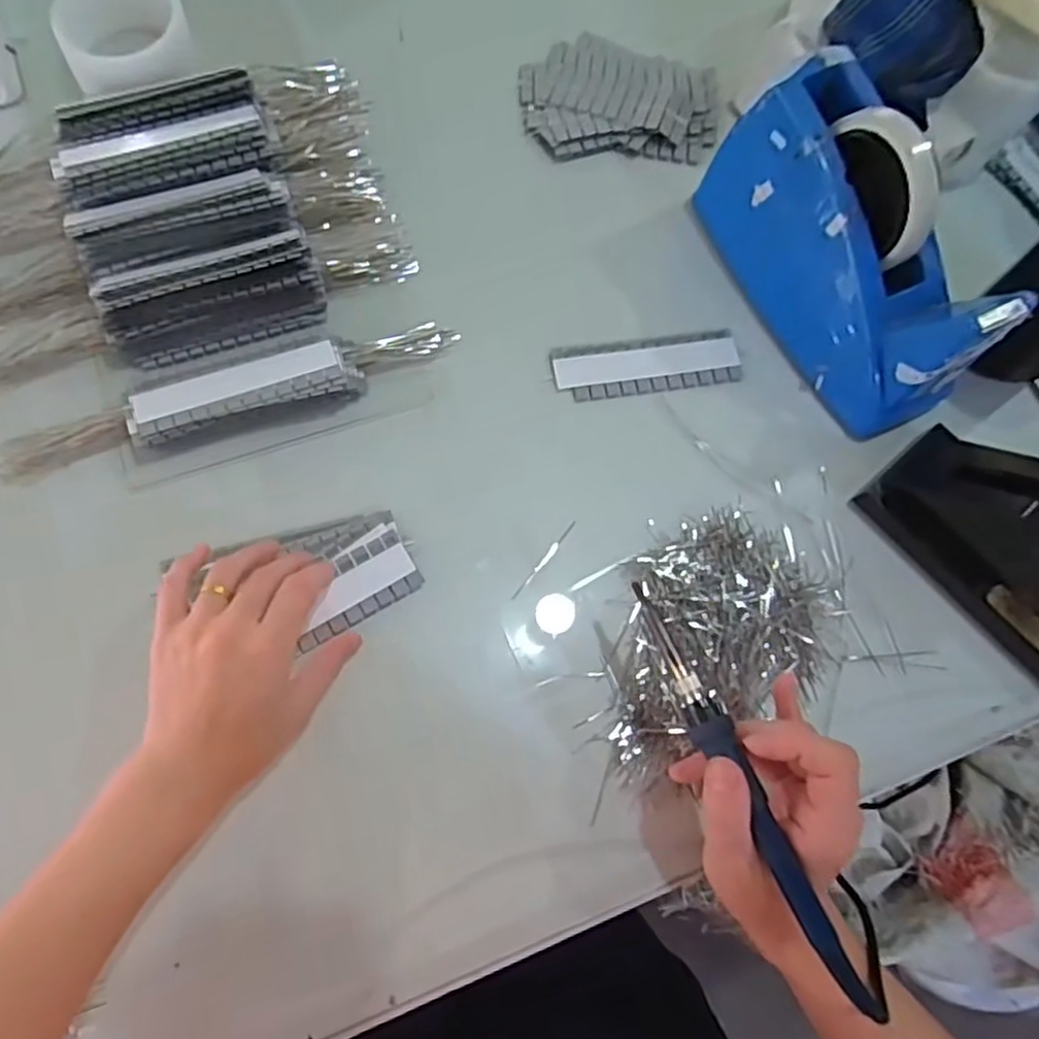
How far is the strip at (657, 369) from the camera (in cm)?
47.9
